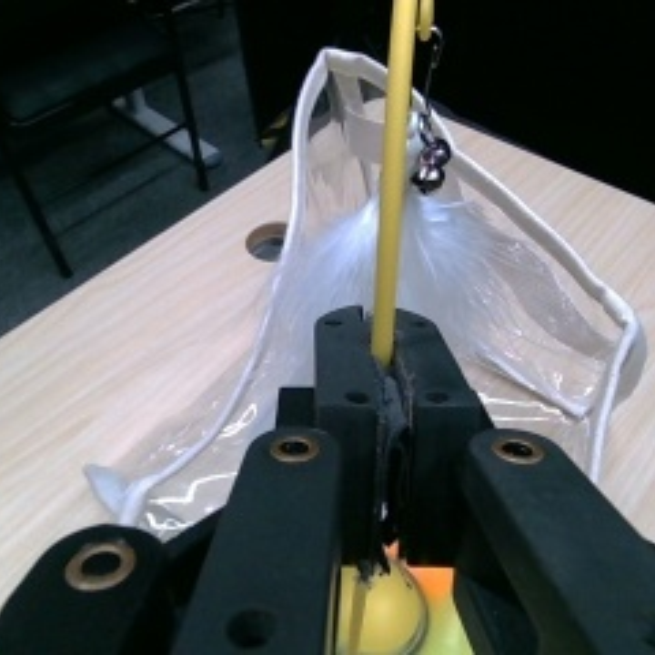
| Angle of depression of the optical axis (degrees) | 50 degrees |
